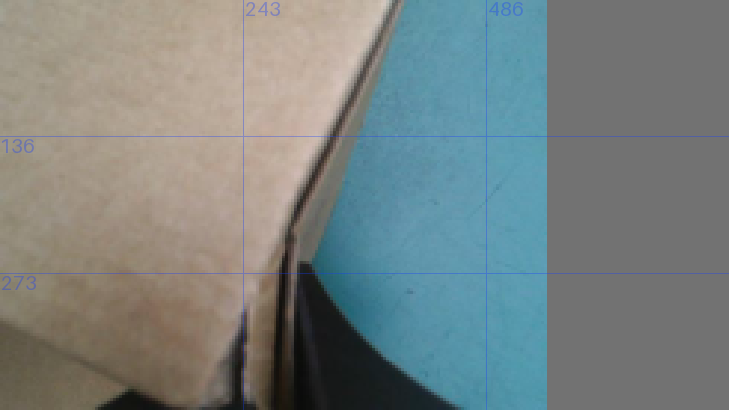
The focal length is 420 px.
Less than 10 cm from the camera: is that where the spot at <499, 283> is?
No.
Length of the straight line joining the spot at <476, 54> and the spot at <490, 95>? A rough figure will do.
3 cm.
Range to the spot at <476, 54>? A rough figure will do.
27 cm.
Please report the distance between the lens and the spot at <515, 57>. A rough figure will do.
27 cm.
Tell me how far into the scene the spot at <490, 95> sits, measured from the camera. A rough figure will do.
26 cm.
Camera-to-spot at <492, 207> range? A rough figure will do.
25 cm.
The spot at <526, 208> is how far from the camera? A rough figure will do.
25 cm.
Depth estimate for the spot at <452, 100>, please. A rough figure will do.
27 cm.
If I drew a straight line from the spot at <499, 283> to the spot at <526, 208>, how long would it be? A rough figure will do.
5 cm.
